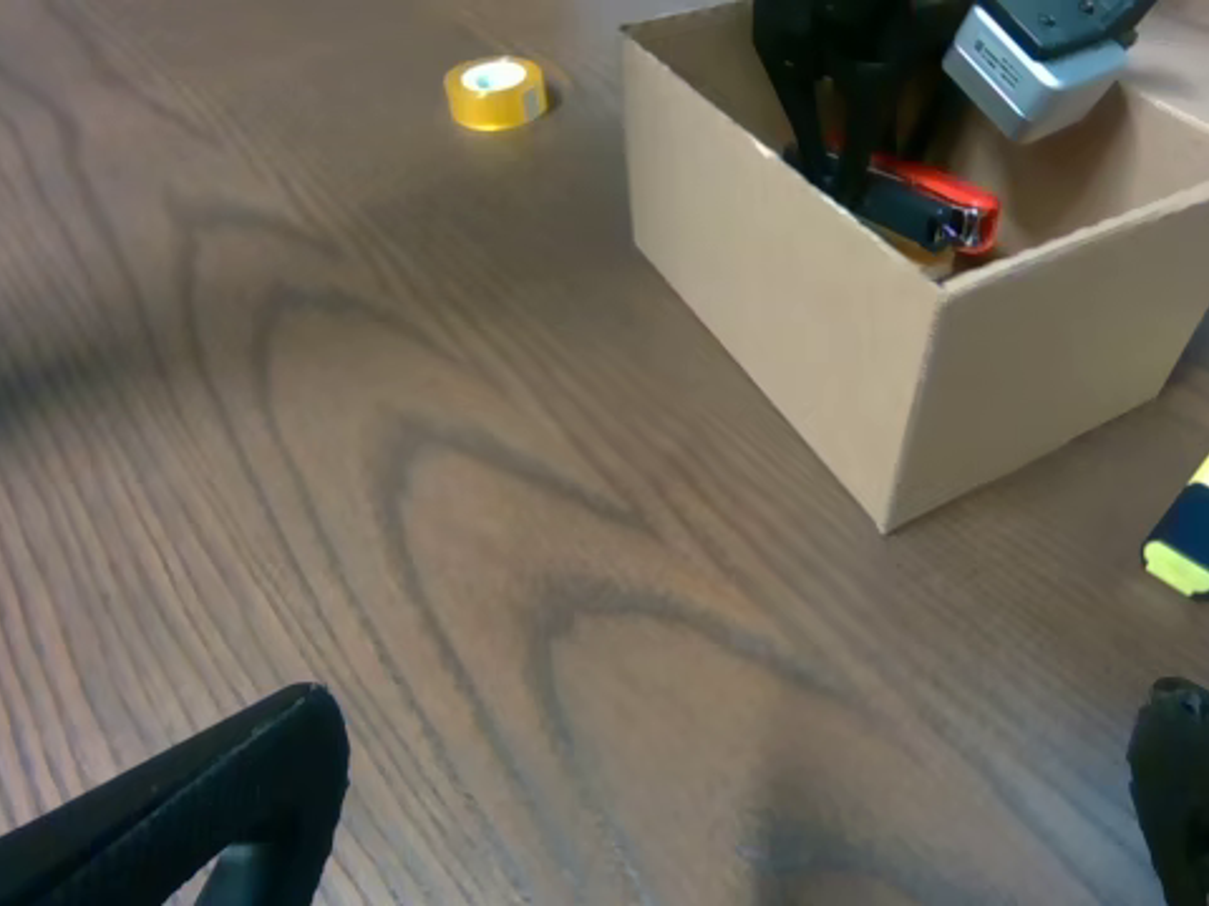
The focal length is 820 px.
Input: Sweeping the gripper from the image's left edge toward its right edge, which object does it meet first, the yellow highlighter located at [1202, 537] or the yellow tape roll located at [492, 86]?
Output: The yellow tape roll.
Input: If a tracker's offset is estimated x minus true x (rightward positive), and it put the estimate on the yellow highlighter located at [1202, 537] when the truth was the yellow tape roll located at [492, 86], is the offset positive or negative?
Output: Positive.
